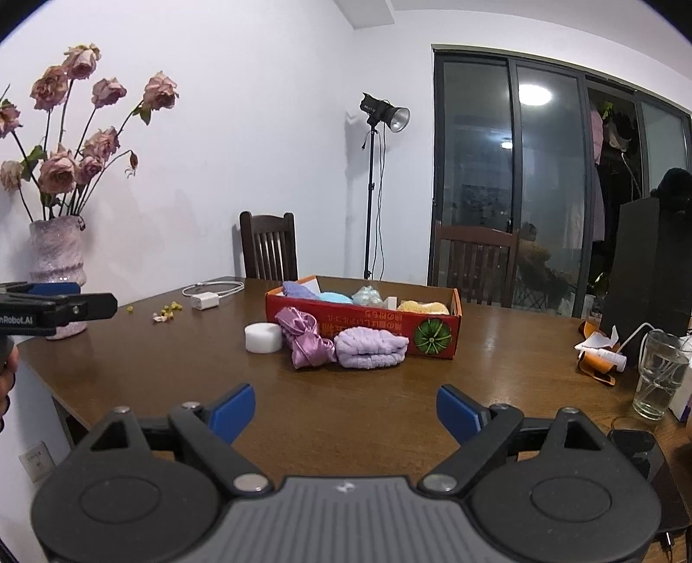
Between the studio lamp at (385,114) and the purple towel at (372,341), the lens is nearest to the purple towel.
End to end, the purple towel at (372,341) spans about 0.103 metres.
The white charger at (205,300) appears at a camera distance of 0.683 metres.
